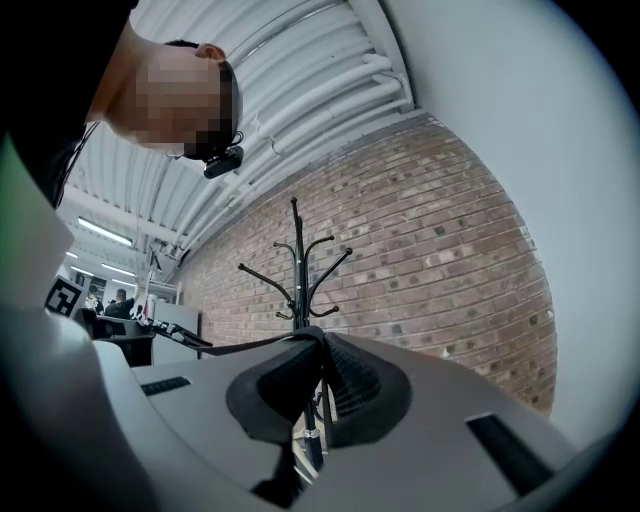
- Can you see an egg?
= no
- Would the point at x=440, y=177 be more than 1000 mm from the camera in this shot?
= no
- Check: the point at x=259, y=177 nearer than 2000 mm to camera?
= yes
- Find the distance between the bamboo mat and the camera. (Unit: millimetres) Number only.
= not in view
